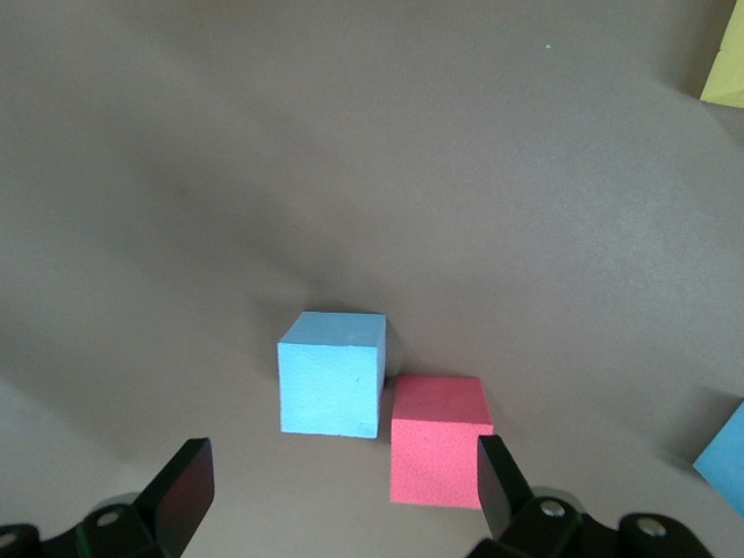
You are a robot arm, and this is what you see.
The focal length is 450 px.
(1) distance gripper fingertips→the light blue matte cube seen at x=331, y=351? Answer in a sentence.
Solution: From the fingertips, the distance to the light blue matte cube seen at x=331, y=351 comes to 0.087 metres.
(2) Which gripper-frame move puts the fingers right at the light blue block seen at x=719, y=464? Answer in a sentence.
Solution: Relative to the jaws and in their own frame, the light blue block seen at x=719, y=464 is 0.242 metres to the right, 0.078 metres down and 0.124 metres forward.
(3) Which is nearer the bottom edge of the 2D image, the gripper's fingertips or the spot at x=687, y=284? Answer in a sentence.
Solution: The gripper's fingertips are nearer the bottom of the 2D image than the spot at x=687, y=284.
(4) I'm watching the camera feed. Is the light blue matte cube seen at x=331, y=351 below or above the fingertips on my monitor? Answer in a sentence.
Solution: In the image, the light blue matte cube seen at x=331, y=351 is above the fingertips.
